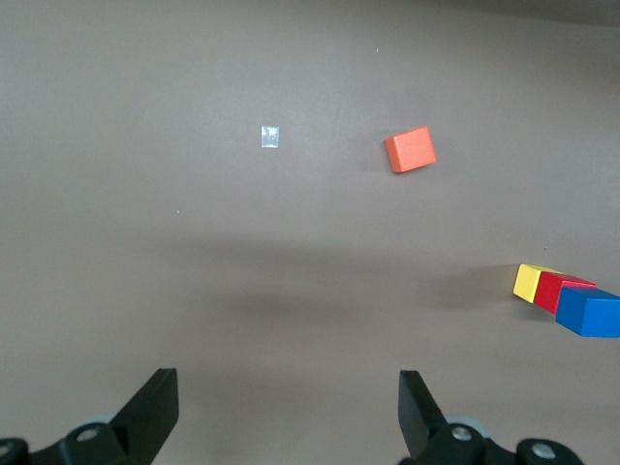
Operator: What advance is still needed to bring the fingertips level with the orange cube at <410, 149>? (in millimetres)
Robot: 355
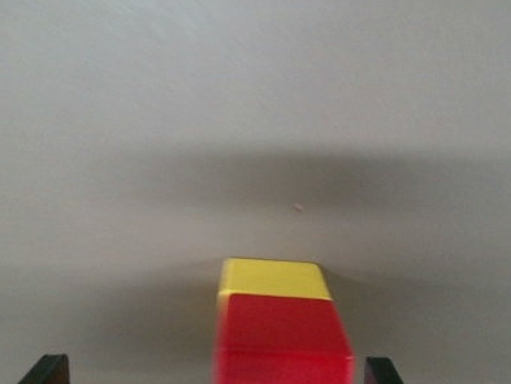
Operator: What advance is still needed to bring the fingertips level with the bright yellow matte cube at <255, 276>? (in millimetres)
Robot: 87
